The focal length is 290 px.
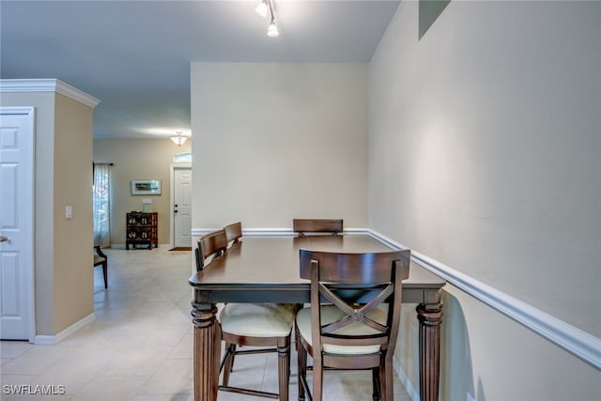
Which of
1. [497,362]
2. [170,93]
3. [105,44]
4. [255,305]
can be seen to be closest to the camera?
[497,362]

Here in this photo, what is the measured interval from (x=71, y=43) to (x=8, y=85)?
23.9 inches

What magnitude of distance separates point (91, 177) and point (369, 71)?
2.99 metres

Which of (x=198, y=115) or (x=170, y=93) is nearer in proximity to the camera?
(x=198, y=115)

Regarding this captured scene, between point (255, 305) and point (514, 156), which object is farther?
point (255, 305)

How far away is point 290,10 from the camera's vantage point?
2068 mm

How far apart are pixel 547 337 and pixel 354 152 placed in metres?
2.29

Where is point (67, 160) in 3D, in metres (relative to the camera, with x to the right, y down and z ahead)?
(-2.07, -0.36, 2.59)

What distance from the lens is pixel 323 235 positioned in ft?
9.00

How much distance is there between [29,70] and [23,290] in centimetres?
231

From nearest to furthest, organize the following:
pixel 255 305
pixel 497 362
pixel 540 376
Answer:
pixel 540 376 → pixel 497 362 → pixel 255 305

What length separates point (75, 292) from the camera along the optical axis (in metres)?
2.68

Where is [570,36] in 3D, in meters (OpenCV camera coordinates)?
(0.71, -0.43, 0.76)

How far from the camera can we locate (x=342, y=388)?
1.88m

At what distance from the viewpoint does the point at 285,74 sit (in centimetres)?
290

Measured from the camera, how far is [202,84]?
289 centimetres

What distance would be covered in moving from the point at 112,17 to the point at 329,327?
103 inches

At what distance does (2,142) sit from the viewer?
7.93 ft

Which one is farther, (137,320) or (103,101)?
(103,101)

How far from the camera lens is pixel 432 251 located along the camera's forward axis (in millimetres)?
1556

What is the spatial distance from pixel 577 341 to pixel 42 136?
3422 mm

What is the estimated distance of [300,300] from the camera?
1.25m

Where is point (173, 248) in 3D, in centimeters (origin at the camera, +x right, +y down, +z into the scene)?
(-299, 113, 684)
